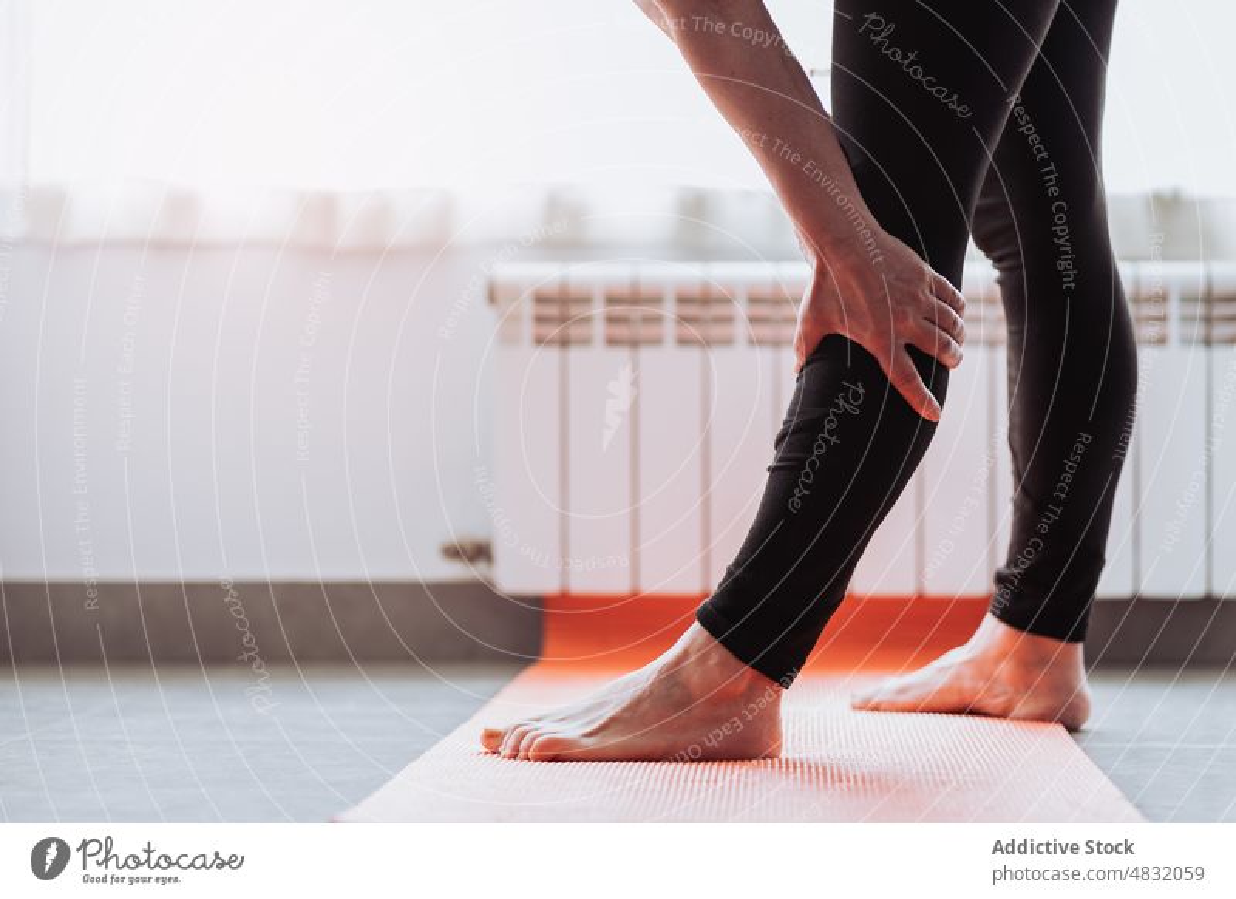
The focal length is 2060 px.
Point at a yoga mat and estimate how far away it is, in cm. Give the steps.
Pixel: (759, 791)
Edges: (351, 810), (1136, 810)
Apparent size = 1136 - 351 = 785 px
Physical size ≈ 61.0 cm
Distance = focal length * physical size / apparent size = 2060 * 61.0 / 785 = 160.1 cm
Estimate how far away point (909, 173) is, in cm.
158.4
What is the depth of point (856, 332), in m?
1.564
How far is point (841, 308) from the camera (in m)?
1.569
